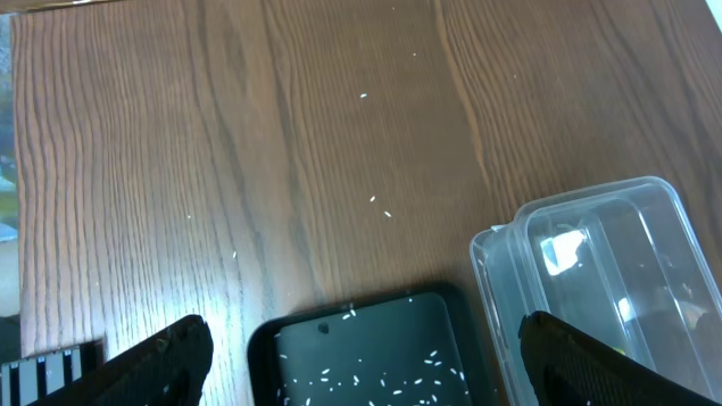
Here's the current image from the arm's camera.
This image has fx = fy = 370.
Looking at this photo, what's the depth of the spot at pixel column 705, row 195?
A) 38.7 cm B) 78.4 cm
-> A
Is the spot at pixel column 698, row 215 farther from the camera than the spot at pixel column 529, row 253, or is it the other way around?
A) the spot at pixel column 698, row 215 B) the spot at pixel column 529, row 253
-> A
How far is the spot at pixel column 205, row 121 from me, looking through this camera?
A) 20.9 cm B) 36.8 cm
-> B
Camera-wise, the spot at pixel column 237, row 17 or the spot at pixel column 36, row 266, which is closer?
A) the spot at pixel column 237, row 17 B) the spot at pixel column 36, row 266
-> B
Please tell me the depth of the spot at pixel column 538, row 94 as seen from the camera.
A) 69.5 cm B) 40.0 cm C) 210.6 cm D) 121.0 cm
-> B
